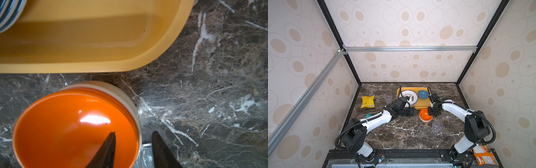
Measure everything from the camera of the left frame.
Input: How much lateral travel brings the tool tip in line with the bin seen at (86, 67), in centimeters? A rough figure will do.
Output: 4 centimeters left
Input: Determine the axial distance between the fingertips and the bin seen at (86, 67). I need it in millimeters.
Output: 10 millimeters
